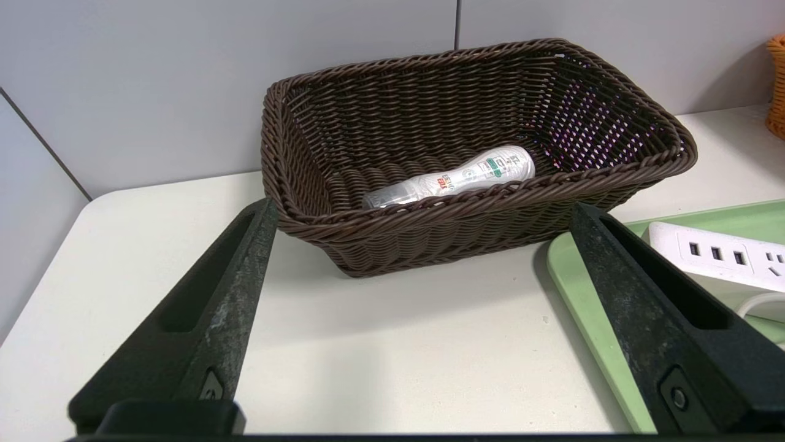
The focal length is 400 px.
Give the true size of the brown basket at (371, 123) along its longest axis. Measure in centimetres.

29.8 centimeters.

